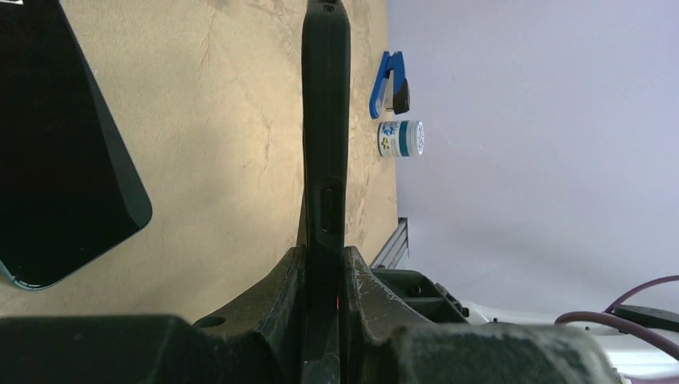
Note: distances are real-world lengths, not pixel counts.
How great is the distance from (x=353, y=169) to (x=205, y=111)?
290 millimetres

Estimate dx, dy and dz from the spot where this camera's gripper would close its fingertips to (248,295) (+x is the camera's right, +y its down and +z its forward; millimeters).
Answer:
(-17, 1, -59)

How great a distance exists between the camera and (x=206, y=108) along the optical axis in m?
0.247

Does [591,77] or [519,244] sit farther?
[519,244]

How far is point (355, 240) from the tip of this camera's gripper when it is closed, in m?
0.385

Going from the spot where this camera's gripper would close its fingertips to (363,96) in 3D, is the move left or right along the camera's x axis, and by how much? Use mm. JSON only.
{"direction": "right", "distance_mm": 37}

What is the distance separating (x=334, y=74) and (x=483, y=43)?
64.9 centimetres

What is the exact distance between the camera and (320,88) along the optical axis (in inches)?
3.38

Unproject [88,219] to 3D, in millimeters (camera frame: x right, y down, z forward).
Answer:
(-126, 12, 167)

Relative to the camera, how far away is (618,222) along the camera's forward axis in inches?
24.41

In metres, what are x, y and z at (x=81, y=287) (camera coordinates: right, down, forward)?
(-0.134, 0.047, 0.173)

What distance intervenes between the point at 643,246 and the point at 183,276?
0.754 m

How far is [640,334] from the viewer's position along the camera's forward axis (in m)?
0.365

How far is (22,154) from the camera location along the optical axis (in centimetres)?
14.4

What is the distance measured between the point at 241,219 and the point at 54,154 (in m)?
0.143

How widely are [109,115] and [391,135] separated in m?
0.473

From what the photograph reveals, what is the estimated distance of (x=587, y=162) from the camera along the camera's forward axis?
0.613m

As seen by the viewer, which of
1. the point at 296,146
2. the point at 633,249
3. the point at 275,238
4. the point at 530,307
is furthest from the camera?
the point at 530,307

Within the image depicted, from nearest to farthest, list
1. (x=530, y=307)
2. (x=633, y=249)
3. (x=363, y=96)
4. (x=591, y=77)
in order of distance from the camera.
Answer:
1. (x=363, y=96)
2. (x=591, y=77)
3. (x=633, y=249)
4. (x=530, y=307)

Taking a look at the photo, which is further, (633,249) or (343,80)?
(633,249)

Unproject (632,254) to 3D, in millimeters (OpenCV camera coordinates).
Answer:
(529, 110, 625)

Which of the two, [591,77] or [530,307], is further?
[530,307]

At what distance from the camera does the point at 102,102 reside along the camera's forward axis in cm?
17.4

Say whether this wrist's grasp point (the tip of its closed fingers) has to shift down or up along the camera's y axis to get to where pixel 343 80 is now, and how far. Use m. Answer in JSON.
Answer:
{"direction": "up", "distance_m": 0.054}

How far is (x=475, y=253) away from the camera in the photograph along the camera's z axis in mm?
740

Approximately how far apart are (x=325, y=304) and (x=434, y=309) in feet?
0.420

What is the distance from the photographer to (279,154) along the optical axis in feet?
1.092
